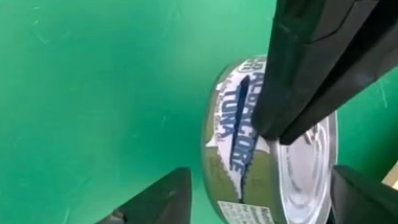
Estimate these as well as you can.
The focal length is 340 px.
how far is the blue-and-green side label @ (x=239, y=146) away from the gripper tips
0.6 in

